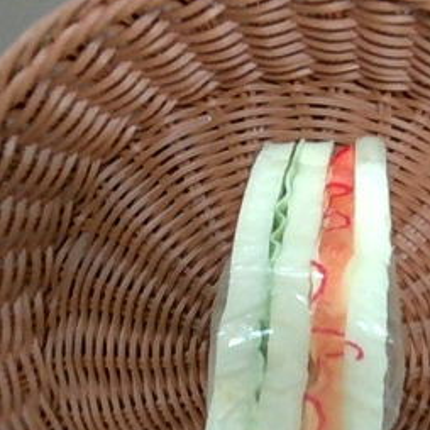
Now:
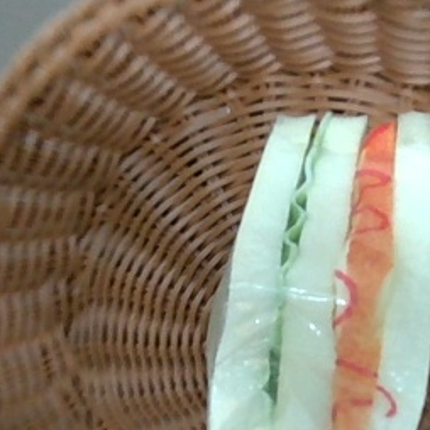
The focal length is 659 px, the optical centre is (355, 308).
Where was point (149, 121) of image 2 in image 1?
[130, 129]
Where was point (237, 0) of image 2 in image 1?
[220, 6]
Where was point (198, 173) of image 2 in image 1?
[180, 180]
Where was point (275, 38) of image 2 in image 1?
[256, 45]
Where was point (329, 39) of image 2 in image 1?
[309, 47]
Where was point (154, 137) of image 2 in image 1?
[135, 146]
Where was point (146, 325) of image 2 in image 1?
[126, 337]
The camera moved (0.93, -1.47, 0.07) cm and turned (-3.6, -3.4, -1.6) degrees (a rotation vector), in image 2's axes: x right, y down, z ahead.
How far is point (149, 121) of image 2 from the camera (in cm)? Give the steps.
Match in image 1: (130, 129)
Lens distortion: small
Corrected for the turn = (130, 129) rotated by (3.6, 3.4, 1.6) degrees = (175, 82)
Parallax in y = 82 - 121 = -39 px
Pixels from centre = 82 - 308 = -226 px
Depth = (focal length · move down - pixels from centre · move ahead) / parallax = (659 · (-1.47) - (-226) · 0.07) / (-39) = (-968.73 - (-15.82)) / (-39) = -952.91 / (-39) = 24.4 cm
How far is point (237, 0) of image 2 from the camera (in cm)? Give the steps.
Match in image 1: (220, 6)
Lens distortion: small
Corrected for the turn = (220, 6) rotated by (3.6, 3.4, 1.6) degrees = (266, -45)
Parallax in y = -45 - 0 = -45 px
Pixels from centre = -45 - 308 = -353 px
Depth = (focal length · move down - pixels from centre · move ahead) / parallax = (659 · (-1.47) - (-353) · 0.07) / (-45) = (-968.73 - (-24.71)) / (-45) = -944.02 / (-45) = 21.0 cm
